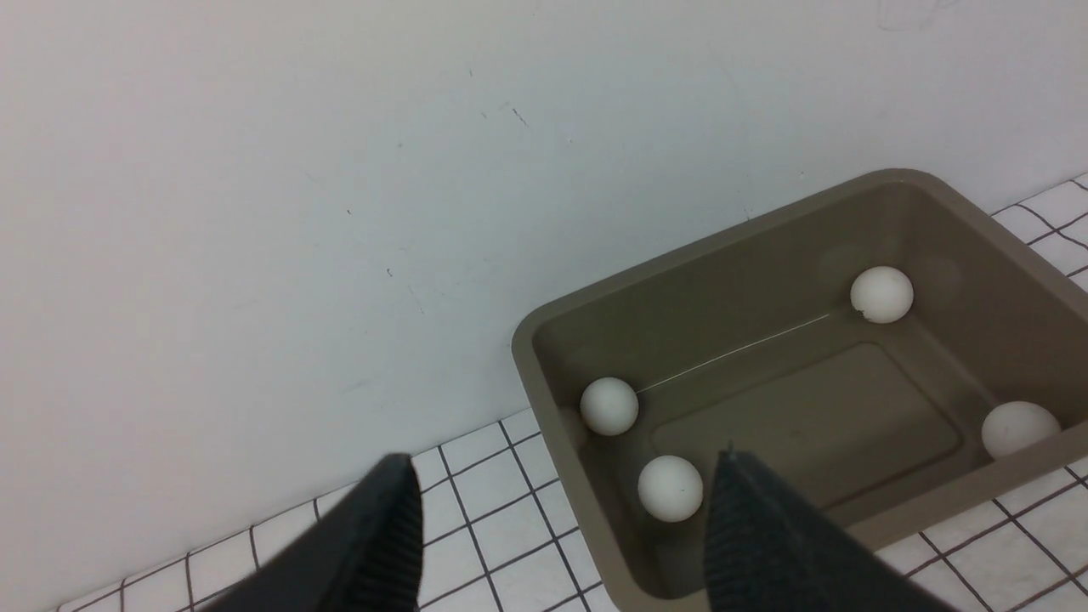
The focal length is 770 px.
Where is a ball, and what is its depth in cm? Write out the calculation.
Position in the image: (670, 483)
Edges: (670, 456), (670, 522)
Size in pixels = 522 - 456 = 66 px
Real size ≈ 3.8 cm
Distance = focal length * real size / size in pixels = 770 * 3.8 / 66 = 44.3 cm
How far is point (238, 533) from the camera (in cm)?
54.7
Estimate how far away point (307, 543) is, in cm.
8.8
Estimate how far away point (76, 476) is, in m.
0.46
